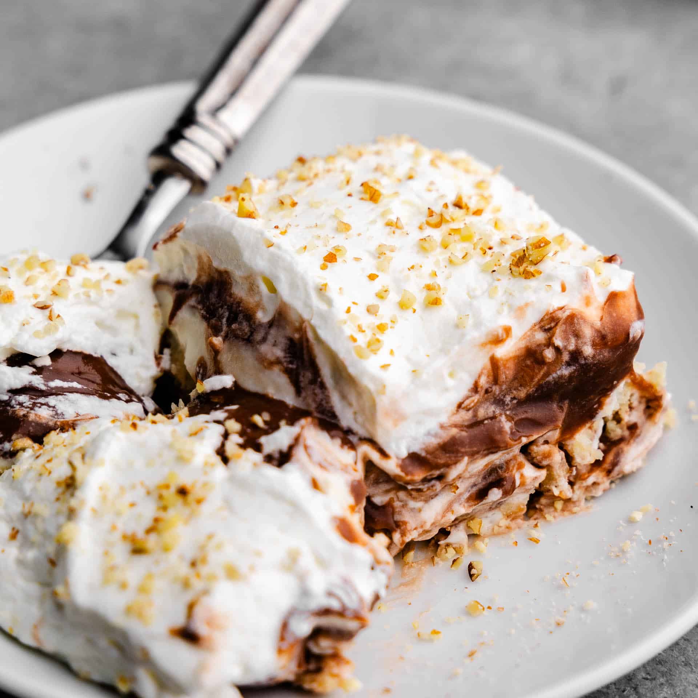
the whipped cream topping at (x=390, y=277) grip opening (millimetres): 52
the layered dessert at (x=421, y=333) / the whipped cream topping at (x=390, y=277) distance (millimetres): 12
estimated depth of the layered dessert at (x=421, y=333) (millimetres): 210
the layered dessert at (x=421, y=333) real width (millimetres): 65
